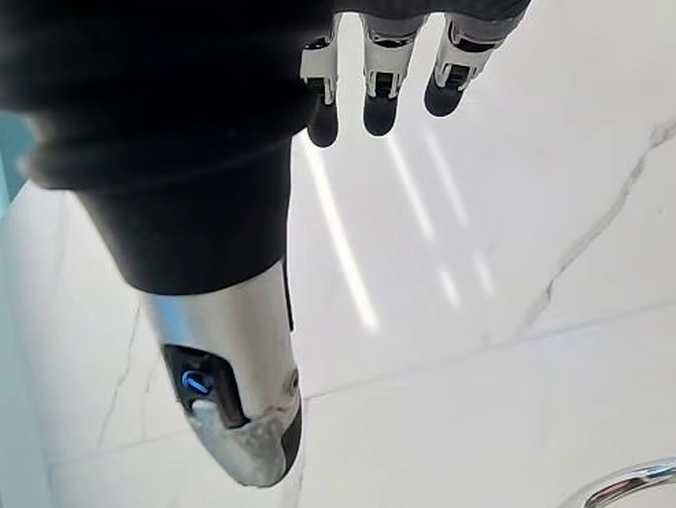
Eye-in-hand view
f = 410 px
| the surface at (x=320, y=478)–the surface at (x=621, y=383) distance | 488 mm |
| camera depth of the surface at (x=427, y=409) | 585 mm |
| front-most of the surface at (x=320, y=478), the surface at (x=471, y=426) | the surface at (x=471, y=426) |
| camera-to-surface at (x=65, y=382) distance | 1094 mm |
